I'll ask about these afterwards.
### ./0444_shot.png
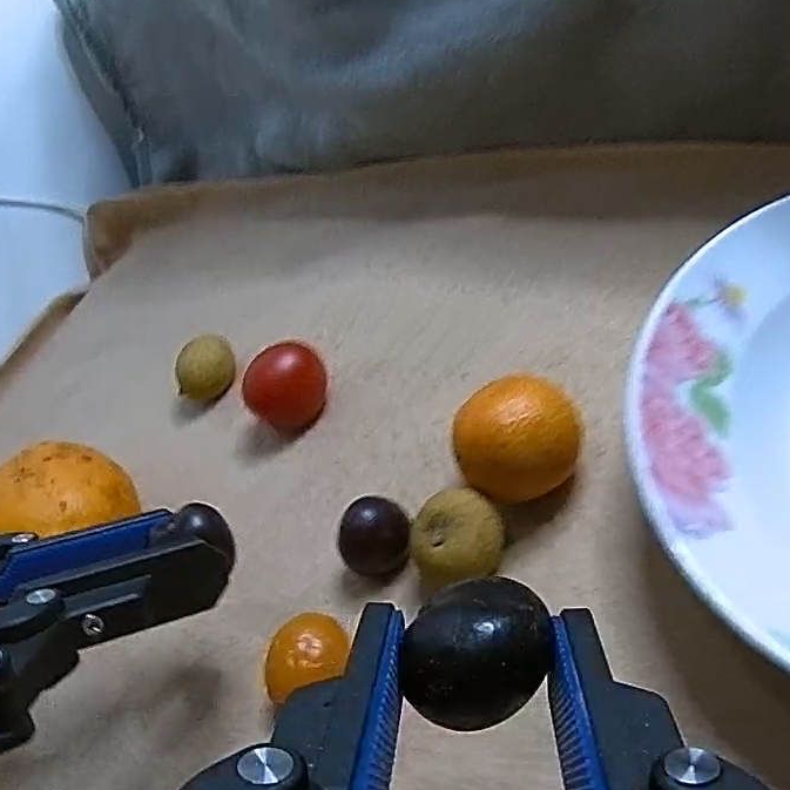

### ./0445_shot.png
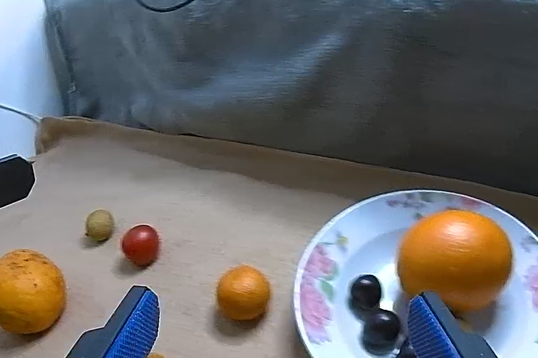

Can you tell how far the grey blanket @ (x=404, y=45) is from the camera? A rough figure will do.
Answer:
25 cm
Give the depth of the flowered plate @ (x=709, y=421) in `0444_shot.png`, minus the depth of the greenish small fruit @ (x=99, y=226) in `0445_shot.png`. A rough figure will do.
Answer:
-15 cm
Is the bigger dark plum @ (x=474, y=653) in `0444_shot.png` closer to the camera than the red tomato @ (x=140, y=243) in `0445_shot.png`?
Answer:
yep
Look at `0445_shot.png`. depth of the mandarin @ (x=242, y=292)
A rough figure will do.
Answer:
24 cm
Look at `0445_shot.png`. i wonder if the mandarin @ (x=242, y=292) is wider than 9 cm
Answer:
nope
